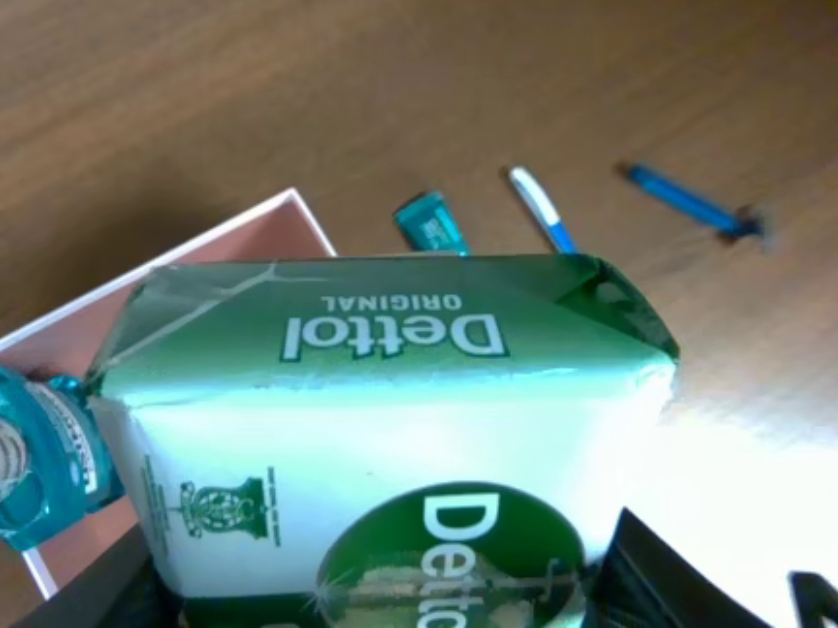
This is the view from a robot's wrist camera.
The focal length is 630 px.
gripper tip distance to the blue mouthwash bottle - 7.5 inches
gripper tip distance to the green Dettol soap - 1.7 inches
